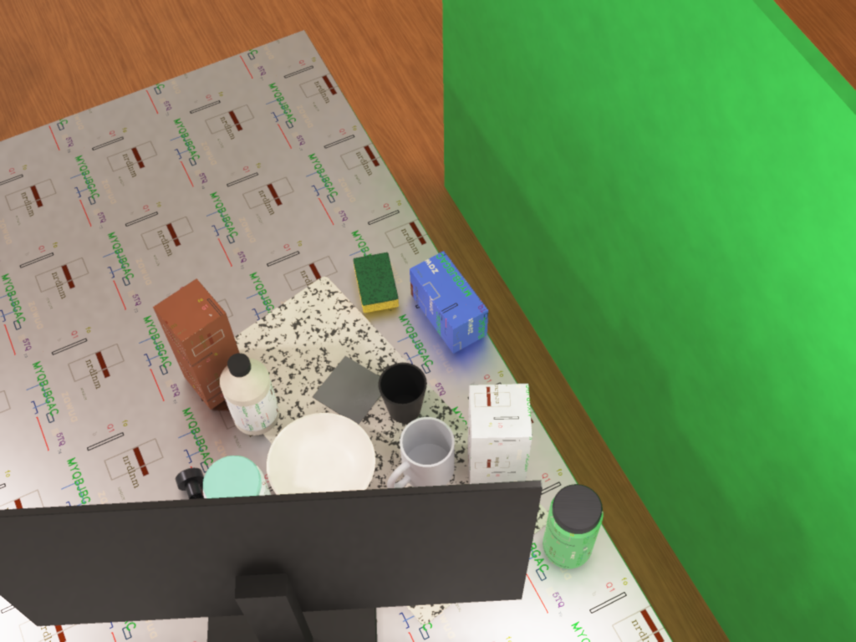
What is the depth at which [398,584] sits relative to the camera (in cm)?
127.7

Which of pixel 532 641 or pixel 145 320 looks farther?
pixel 145 320

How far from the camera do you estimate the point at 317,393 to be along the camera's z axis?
163.3 centimetres

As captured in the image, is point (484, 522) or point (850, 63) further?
point (850, 63)

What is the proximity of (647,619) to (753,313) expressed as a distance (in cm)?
42.6

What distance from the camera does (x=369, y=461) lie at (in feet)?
5.089

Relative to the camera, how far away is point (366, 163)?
1.849 metres

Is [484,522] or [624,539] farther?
[624,539]

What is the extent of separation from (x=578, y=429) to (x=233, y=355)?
100.7 centimetres

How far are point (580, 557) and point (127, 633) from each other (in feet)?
1.967

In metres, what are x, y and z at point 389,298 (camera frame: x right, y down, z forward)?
(-0.058, -0.033, 1.684)

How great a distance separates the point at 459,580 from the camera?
127.5cm

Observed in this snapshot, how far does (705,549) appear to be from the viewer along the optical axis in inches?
79.13

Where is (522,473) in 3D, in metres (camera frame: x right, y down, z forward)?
(0.125, 0.201, 1.476)

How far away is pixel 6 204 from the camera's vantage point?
182.1 centimetres

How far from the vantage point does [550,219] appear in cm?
206.0

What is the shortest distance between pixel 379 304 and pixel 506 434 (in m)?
0.393
